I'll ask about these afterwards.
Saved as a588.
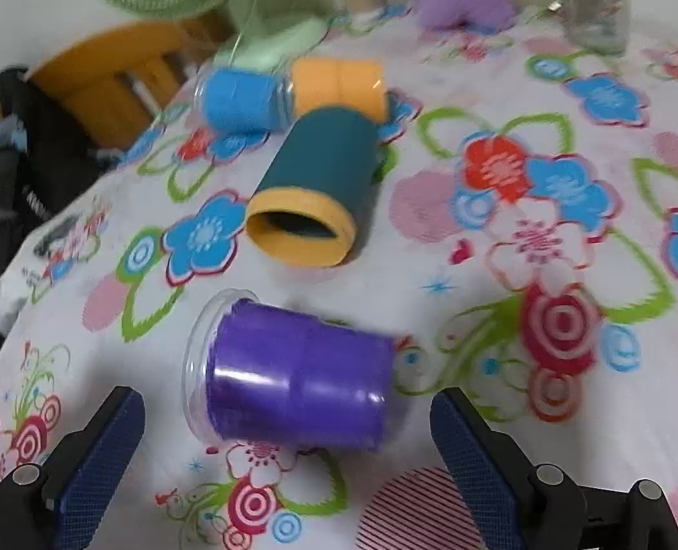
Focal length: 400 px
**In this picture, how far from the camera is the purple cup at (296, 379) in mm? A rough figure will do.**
153 millimeters

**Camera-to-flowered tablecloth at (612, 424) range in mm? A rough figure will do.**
151 millimeters

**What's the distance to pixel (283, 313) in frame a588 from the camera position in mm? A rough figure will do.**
174 millimeters

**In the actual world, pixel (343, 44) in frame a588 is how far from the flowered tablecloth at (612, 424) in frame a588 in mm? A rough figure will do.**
478 millimeters

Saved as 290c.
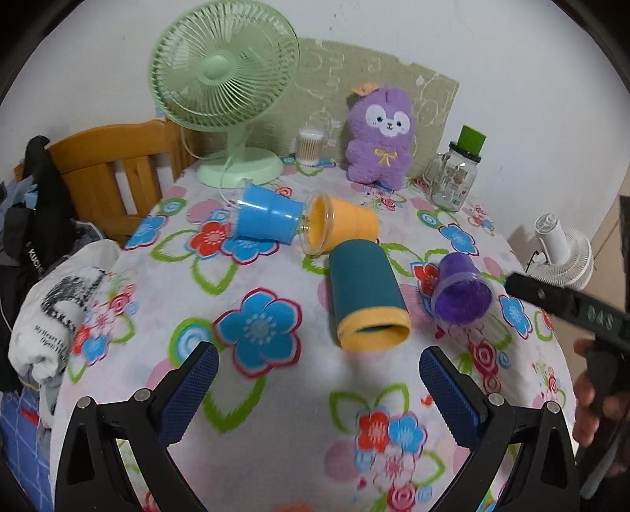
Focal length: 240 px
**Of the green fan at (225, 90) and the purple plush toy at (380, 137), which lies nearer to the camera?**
the green fan

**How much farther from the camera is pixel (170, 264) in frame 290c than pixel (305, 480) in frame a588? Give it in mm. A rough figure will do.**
79 millimeters

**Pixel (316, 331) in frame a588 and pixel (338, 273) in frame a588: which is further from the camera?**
pixel (338, 273) in frame a588

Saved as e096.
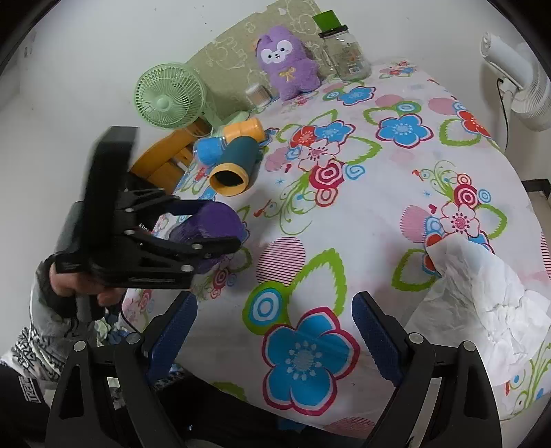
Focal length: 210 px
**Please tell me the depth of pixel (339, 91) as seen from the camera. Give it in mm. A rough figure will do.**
376 millimeters

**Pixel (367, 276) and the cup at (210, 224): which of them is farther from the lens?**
the cup at (210, 224)

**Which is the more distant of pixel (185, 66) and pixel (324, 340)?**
pixel (185, 66)

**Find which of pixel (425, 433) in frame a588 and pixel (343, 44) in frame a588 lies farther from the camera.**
pixel (343, 44) in frame a588

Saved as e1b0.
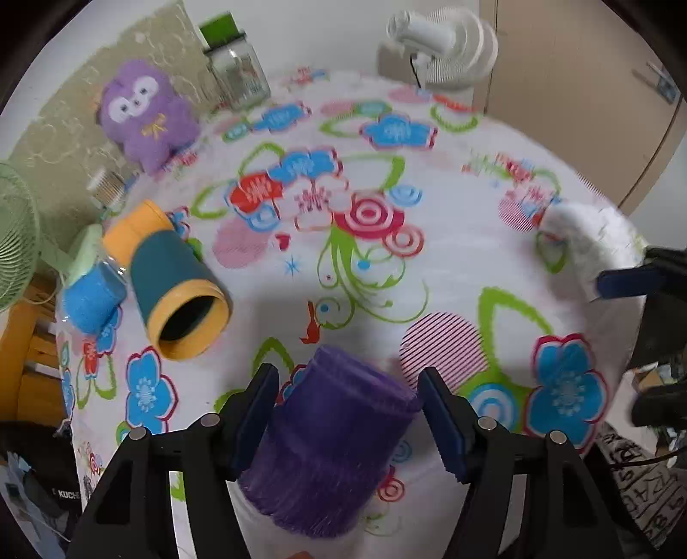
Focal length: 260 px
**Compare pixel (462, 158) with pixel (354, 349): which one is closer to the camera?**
pixel (354, 349)

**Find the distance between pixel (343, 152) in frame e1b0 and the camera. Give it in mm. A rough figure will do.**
242 millimeters

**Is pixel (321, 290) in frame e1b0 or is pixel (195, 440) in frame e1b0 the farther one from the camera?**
pixel (321, 290) in frame e1b0

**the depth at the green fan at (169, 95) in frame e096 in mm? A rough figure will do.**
414 millimeters

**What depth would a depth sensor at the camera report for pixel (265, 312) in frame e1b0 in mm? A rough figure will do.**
191 millimeters

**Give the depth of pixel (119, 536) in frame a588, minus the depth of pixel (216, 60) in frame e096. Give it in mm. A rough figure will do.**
-310 millimeters

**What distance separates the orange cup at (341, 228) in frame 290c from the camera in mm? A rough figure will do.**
262 millimeters

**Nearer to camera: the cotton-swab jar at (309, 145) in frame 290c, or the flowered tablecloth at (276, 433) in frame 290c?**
the flowered tablecloth

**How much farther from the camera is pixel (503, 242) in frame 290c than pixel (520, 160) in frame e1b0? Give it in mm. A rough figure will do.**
217 millimeters

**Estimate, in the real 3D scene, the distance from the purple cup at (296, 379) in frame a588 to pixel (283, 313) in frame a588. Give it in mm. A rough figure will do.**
33 millimeters

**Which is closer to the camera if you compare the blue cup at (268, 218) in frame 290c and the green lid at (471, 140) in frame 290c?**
the blue cup

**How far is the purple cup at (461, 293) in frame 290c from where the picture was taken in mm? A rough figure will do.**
268 millimeters

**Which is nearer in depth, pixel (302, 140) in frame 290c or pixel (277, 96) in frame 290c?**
pixel (277, 96) in frame 290c

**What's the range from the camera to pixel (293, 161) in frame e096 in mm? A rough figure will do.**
309 millimeters

